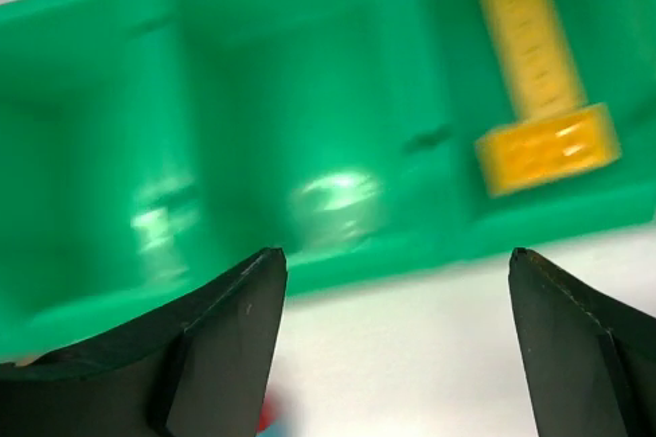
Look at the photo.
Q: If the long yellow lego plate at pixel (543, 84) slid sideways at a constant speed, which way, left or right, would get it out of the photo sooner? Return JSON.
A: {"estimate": "right"}
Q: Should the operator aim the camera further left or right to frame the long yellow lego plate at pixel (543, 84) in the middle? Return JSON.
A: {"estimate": "right"}
